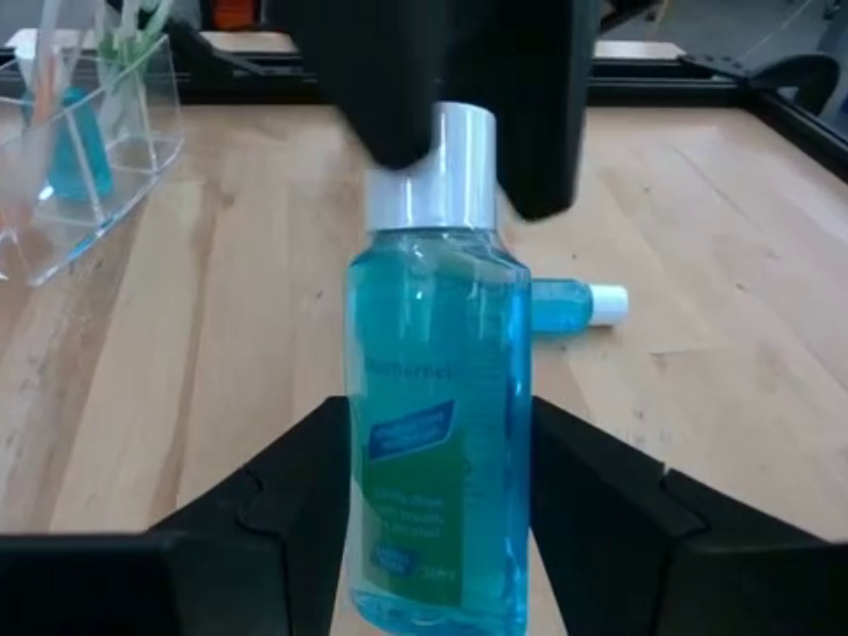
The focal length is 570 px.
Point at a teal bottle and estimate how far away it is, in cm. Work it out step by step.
Pixel: (439, 288)
Endpoints: (347, 369), (529, 369)
Size in the image = 529 − 347 = 182 px
Physical size ≈ 3.0 cm
Distance = focal length × physical size ÷ size in the image = 570 × 3.0 ÷ 182 = 9.4 cm
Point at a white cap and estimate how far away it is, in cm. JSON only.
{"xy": [431, 195], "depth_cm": 9.1}
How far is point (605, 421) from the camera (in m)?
0.271
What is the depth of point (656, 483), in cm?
6.9
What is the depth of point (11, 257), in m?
0.315
